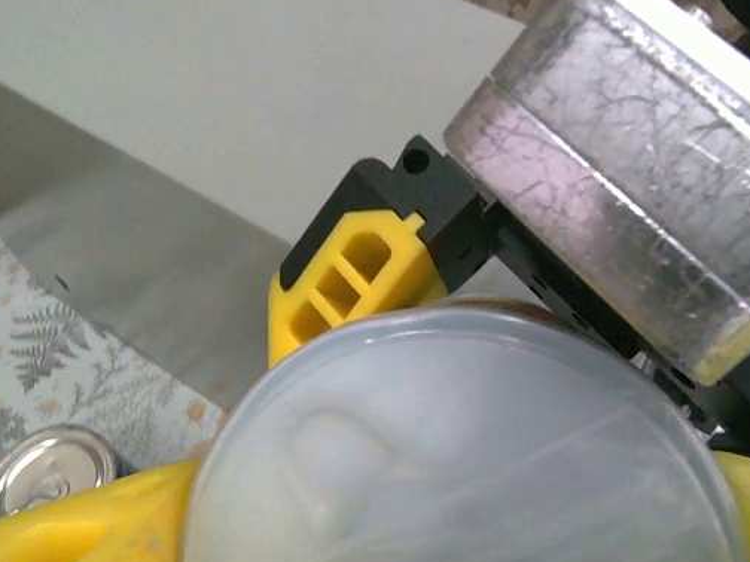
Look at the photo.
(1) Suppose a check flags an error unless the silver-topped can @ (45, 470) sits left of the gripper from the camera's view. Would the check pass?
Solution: yes
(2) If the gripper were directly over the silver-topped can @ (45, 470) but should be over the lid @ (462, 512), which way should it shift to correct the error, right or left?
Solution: right
